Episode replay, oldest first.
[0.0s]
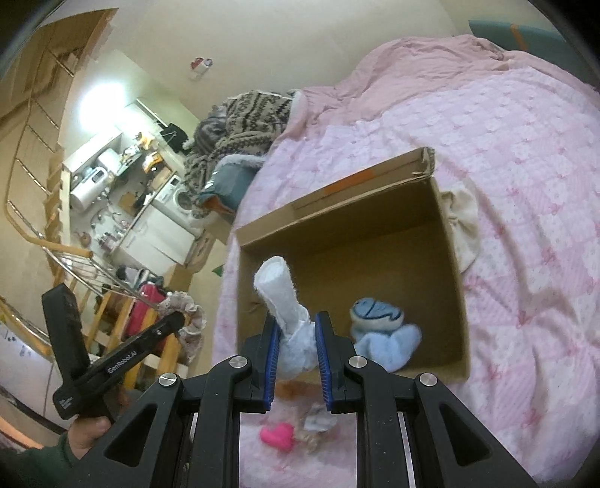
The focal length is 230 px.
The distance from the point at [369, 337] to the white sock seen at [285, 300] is 166 millimeters.
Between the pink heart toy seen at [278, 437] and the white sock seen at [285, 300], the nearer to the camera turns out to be the white sock.
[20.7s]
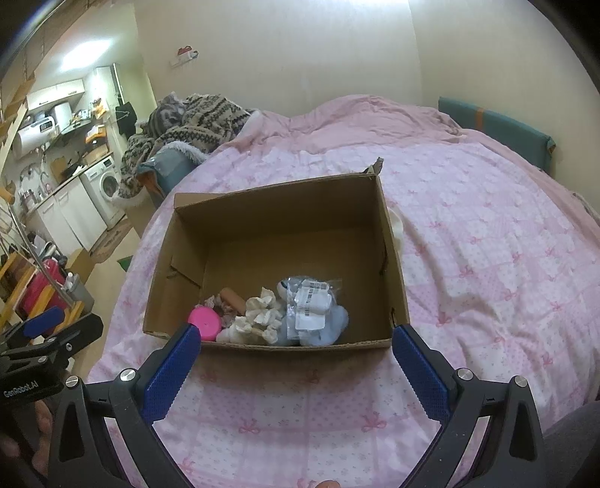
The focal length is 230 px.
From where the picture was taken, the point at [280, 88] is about 1331 millimeters away.
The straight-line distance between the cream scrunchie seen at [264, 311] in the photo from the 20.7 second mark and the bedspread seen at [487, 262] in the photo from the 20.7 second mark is 355 millimeters.
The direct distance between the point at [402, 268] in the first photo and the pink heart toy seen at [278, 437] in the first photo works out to 282 millimeters.
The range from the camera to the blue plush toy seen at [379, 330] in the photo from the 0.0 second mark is 235 millimeters.
